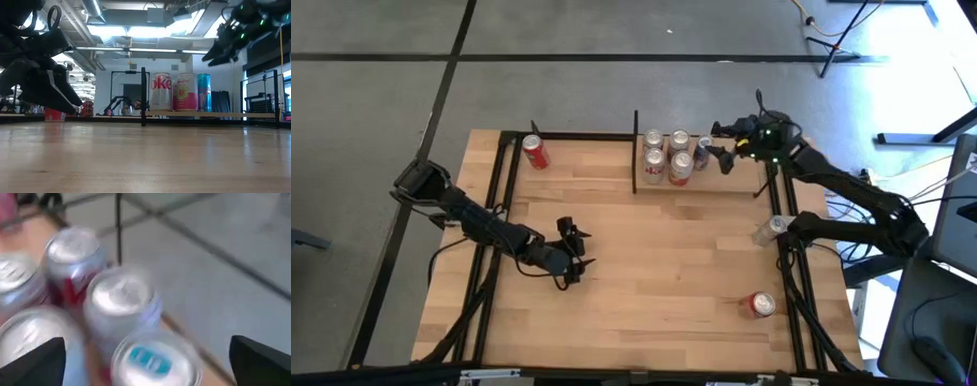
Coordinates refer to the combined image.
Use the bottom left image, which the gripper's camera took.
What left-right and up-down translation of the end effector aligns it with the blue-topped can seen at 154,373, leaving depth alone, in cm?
right 0.8, then down 3.1

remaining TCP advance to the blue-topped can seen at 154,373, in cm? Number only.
2.8

